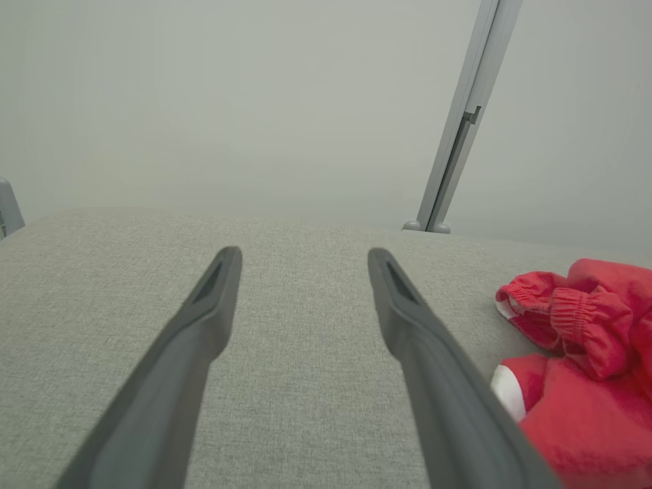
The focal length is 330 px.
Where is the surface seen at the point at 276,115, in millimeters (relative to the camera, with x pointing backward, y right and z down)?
(-659, -100, -260)

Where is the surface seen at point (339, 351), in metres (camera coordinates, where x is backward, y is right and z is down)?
(-0.264, 0.010, 0.083)

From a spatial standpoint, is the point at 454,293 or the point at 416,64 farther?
the point at 416,64

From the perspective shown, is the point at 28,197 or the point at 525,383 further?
the point at 28,197

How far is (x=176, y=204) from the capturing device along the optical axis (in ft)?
2.492

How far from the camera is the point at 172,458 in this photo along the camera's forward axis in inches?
2.29

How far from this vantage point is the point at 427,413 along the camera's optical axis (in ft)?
0.215

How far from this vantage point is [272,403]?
223mm

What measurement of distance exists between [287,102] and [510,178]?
19.82 inches

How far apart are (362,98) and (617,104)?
0.504 metres

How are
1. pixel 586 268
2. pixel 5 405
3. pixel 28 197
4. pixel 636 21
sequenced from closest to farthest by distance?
pixel 5 405
pixel 586 268
pixel 636 21
pixel 28 197

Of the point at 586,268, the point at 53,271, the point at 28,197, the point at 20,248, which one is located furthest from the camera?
the point at 28,197

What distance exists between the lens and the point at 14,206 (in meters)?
0.773

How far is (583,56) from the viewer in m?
0.599

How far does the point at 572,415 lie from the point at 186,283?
302 mm

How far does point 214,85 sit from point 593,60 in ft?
2.342

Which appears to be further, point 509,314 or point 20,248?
point 20,248

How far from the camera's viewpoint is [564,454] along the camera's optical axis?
170 millimetres

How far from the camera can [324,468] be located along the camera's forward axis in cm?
19.5

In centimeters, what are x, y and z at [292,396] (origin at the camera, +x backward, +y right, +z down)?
(-22.9, -2.3, 10.3)

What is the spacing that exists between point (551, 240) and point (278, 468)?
33.43 inches

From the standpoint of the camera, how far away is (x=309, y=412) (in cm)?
22.1

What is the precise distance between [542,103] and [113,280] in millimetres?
775
